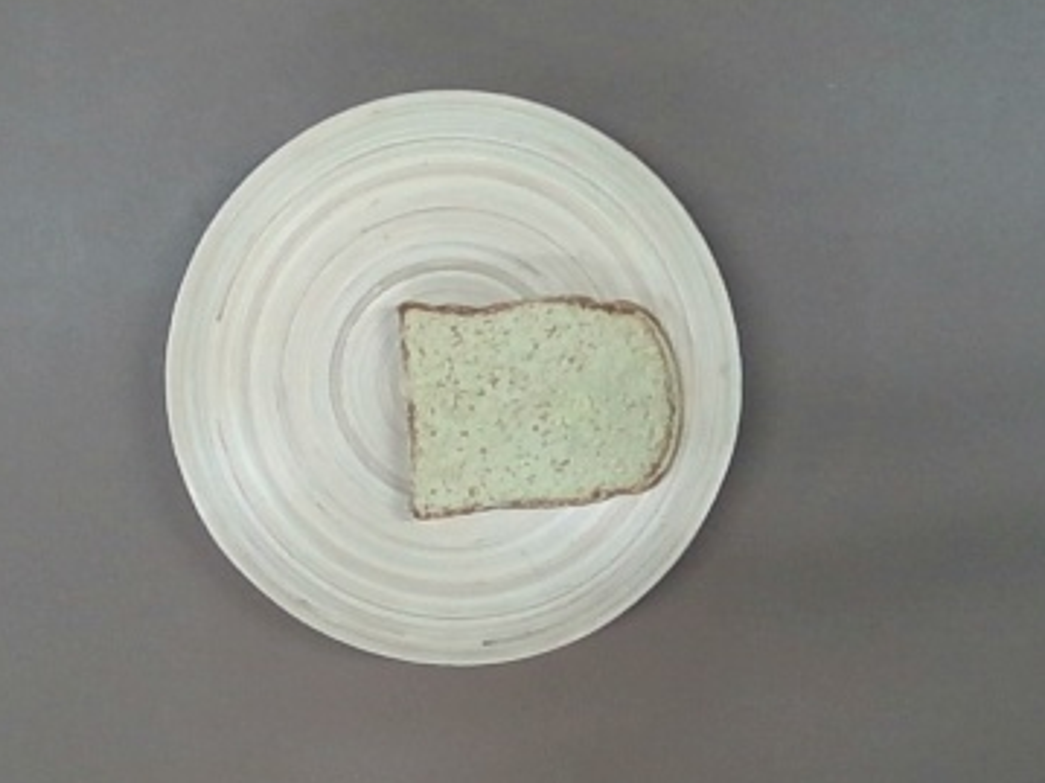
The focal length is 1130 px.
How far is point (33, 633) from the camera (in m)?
0.67
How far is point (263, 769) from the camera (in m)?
0.68
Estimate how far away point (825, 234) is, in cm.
61.2
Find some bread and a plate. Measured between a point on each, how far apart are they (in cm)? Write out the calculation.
Bread: pixel (539, 400), depth ≈ 60.0 cm
Plate: pixel (423, 196), depth ≈ 59.7 cm
Difference across the image ≈ 12.4 cm
Depth difference = 60.0 - 59.7 = 0.3 cm
Distance = sqrt(difference across the image^2 + depth difference^2) = sqrt(12.4^2 + 0.3^2) = 12.4 cm
